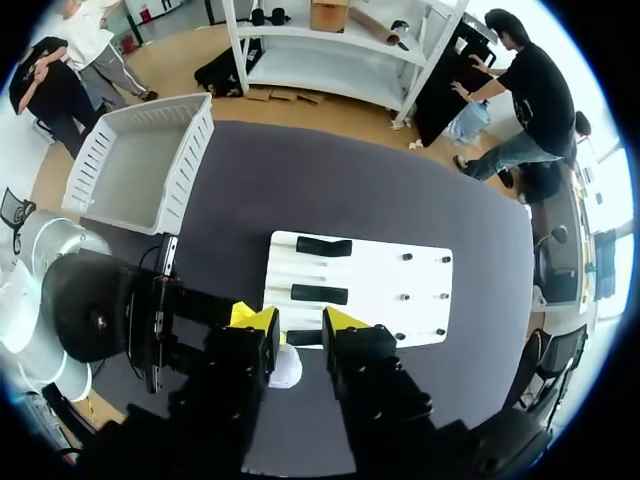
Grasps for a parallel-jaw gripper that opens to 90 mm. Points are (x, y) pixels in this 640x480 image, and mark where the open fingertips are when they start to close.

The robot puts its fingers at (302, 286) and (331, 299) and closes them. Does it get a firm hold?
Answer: No

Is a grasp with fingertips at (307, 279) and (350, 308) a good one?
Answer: No

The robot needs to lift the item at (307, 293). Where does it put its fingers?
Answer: [[315, 308], [319, 277]]

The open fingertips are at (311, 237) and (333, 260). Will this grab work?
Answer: No

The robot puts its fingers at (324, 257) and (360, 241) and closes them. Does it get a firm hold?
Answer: No

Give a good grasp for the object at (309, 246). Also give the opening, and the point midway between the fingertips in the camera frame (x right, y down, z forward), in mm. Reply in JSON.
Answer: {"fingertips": [[321, 264], [323, 233]], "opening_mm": 42, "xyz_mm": [19, 20, 278]}

